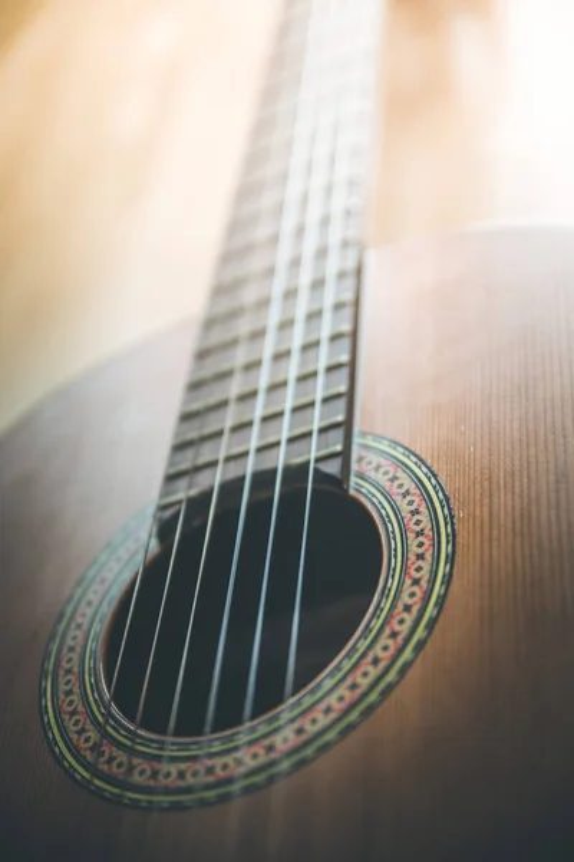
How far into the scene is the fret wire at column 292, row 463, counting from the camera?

38.9cm

